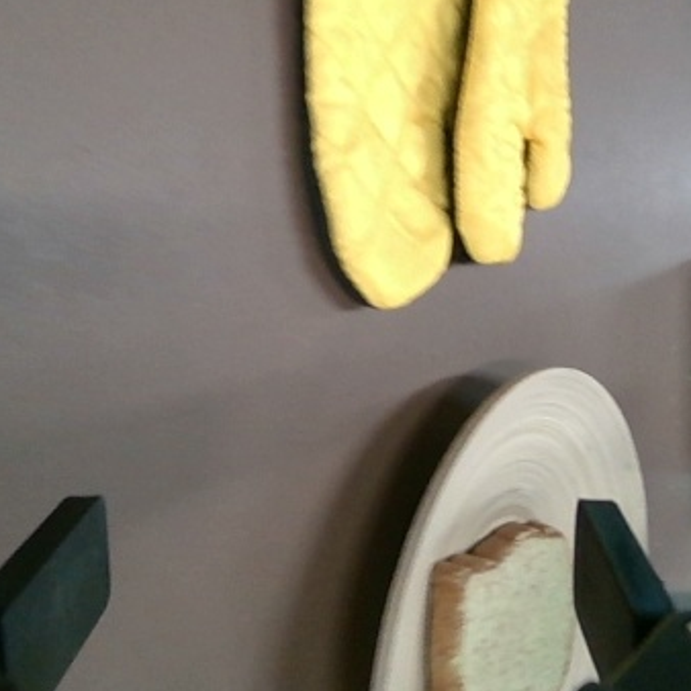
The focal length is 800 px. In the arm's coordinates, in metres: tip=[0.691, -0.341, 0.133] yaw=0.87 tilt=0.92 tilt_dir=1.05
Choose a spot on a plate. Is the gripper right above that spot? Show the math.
Plate: at (540, 463)
Going straight down, the gripper lands at: (14, 465)
Offset right in the image ≈ 0.311 m
Offset up in the image ≈ -0.053 m
Image right, in the arm's axes = (cos(yaw), sin(yaw)) = (cos(0.87), sin(0.87)) = (0.645, 0.764)
Image up, in the arm's axes = (-sin(yaw), cos(yaw)) = (-0.764, 0.645)
Move = offset right × image right + offset up × image up = 0.311 × (0.645, 0.764) + (-0.053) × (-0.764, 0.645) = (0.241, 0.203) m
Target = tip + move = (0.691, -0.341) + (0.241, 0.203) = (0.932, -0.138) m
Distance to move = √(0.241² + 0.203²) = 0.315 m
Lined up (within 0.02 m)? 0.315 ≥ 0.02, so no
